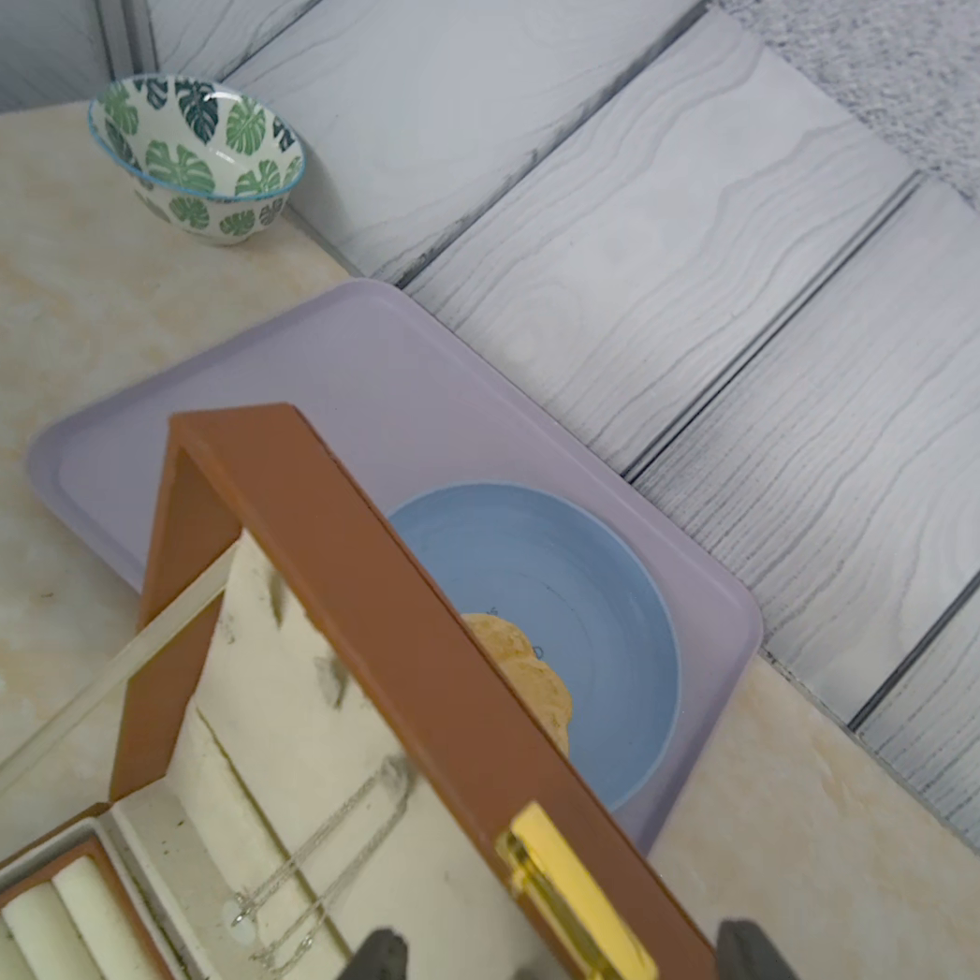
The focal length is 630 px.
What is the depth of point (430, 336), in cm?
46.0
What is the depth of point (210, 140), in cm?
44.0
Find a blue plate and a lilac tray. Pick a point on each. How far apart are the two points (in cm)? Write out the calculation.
Blue plate: at (521, 558), depth ≈ 38.8 cm
Lilac tray: at (421, 417), depth ≈ 42.3 cm
Offset in the image plane ≈ 11.3 cm
Depth offset = 42.3 - 38.8 = 3.5 cm
Total distance = sqrt(offset in the image plane^2 + depth offset^2) = sqrt(11.3^2 + 3.5^2) = 11.8 cm
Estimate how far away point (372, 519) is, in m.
0.133
